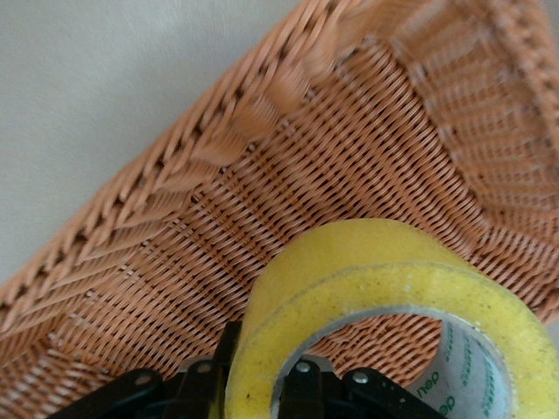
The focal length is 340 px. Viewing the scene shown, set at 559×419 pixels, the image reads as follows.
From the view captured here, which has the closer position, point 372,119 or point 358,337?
point 372,119

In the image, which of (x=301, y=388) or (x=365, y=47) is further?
(x=365, y=47)

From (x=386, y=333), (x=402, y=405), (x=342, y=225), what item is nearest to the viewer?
(x=402, y=405)

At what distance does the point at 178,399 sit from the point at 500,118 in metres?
0.191

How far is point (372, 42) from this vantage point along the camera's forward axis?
17.9 centimetres

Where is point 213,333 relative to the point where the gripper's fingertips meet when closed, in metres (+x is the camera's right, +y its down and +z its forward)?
(-0.038, 0.022, 0.073)

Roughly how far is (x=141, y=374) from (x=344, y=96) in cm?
16.3

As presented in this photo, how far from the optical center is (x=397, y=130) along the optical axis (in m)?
0.203

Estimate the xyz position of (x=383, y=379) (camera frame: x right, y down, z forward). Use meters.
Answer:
(0.033, 0.054, 0.109)

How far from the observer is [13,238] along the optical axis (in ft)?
0.624

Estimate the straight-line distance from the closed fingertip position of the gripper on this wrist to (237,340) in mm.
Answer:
26

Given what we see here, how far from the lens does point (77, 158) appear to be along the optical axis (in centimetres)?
18.0

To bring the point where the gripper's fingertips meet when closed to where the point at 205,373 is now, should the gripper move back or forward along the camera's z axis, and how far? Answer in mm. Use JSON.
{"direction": "back", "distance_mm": 50}

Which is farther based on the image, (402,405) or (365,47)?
(365,47)

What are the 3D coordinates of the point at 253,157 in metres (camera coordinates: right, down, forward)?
(-0.016, -0.031, 0.191)

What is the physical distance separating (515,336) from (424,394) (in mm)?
73

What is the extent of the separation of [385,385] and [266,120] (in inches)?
4.89

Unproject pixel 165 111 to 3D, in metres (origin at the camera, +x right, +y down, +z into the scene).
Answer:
(-0.062, -0.055, 0.180)

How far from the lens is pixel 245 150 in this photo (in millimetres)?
189

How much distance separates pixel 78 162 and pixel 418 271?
0.581ft

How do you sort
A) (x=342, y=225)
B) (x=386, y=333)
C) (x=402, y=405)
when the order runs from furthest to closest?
(x=386, y=333) → (x=342, y=225) → (x=402, y=405)

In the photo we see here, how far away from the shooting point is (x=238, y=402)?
10.8 centimetres

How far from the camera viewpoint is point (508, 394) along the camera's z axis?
0.110m

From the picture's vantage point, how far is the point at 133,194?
0.437 feet

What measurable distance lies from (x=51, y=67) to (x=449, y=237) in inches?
10.24

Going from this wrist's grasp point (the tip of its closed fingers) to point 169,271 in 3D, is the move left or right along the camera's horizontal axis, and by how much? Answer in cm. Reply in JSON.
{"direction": "left", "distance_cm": 6.0}

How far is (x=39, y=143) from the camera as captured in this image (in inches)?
6.85
